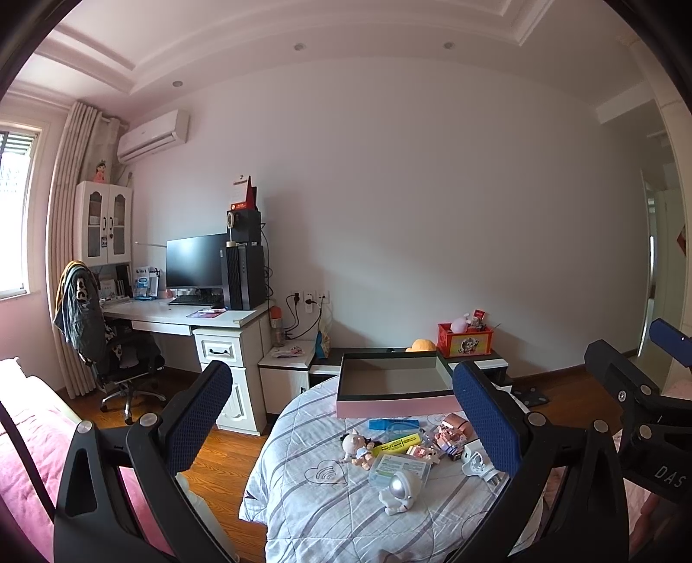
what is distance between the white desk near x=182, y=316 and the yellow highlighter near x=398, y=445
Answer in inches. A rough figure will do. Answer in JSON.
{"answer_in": 54}
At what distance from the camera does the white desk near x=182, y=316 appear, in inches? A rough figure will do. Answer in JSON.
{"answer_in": 52}
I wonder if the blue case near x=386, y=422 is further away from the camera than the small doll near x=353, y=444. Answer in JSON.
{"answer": true}
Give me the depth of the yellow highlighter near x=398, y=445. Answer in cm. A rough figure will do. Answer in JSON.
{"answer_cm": 39}
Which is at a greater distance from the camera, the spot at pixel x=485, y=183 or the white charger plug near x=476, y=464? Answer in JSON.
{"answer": "spot at pixel x=485, y=183"}
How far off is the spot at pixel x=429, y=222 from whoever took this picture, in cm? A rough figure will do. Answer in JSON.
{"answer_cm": 164}
